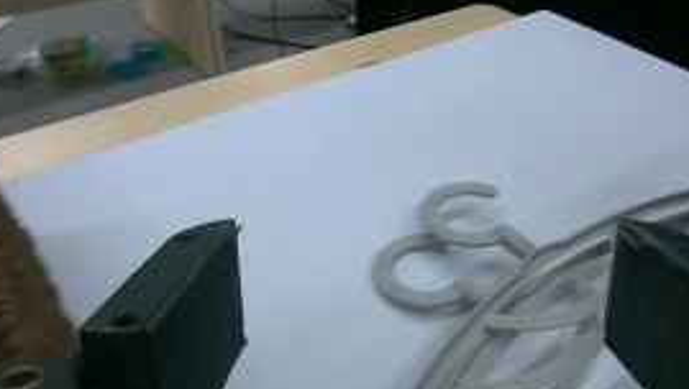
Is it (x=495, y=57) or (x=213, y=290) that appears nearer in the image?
(x=213, y=290)

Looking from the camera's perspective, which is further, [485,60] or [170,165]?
[485,60]

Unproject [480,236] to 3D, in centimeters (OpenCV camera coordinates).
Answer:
(8.9, 2.8, 35.9)

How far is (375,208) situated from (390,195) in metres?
0.02

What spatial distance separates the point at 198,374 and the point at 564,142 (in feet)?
1.45

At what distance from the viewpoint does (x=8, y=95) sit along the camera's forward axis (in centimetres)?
192.2

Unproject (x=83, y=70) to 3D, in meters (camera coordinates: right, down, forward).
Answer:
(-0.919, -0.438, 2.041)

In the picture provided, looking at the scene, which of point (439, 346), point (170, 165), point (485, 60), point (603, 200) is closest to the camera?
point (439, 346)

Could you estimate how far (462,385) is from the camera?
283 millimetres

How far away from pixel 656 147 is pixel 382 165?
232 mm

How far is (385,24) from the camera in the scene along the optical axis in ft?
5.20

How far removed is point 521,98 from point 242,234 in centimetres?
29.9

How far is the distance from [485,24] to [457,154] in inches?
12.75

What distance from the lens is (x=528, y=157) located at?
0.45 metres

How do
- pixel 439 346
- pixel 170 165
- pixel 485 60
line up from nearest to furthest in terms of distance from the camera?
pixel 439 346
pixel 170 165
pixel 485 60

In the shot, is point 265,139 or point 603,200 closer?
point 603,200

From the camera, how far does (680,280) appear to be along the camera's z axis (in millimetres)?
79

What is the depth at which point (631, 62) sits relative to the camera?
56.9 centimetres

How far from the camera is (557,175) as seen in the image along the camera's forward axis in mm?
427

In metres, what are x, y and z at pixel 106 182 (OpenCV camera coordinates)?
(-0.181, -0.008, 0.438)

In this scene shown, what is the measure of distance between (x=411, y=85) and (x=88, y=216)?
0.31m

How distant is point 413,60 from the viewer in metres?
0.59

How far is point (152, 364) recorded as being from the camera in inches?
2.68
